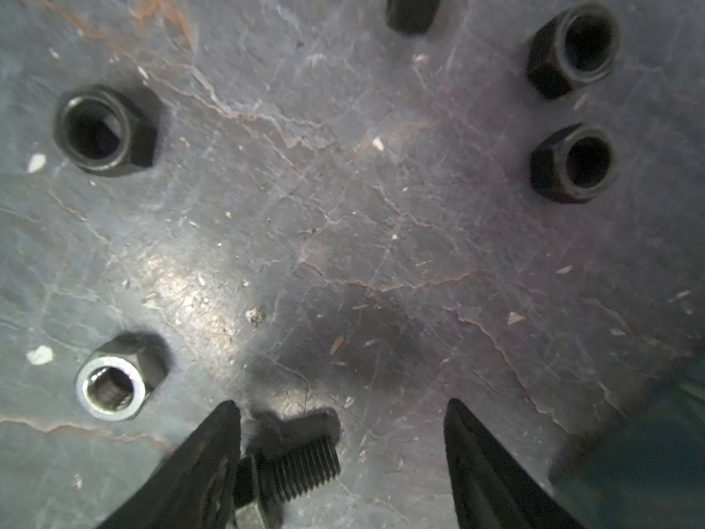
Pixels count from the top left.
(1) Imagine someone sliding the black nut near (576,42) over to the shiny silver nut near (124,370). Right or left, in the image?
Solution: Left.
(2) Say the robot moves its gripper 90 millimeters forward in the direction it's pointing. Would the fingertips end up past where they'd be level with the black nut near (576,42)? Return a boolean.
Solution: True
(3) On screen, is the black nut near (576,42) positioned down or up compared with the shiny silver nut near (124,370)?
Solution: Up.
